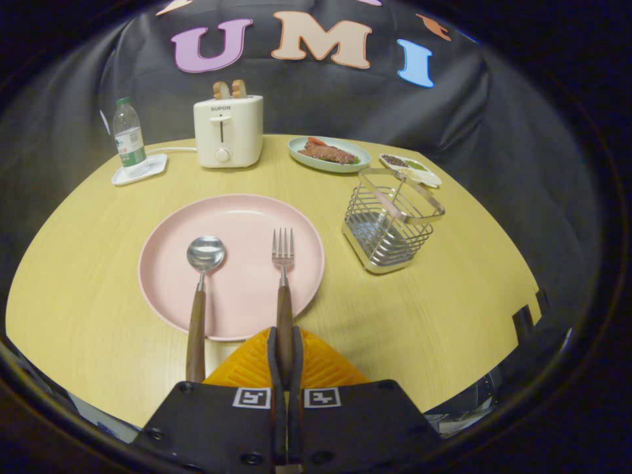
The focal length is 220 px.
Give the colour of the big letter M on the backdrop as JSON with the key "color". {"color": "orange"}
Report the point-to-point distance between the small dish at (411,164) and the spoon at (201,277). 63.0 cm.
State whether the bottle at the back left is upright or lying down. Upright
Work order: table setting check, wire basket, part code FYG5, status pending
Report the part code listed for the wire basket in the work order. FYG5
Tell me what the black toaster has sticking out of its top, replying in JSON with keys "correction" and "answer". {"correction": "the toaster is white, not black", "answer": "slices of bread"}
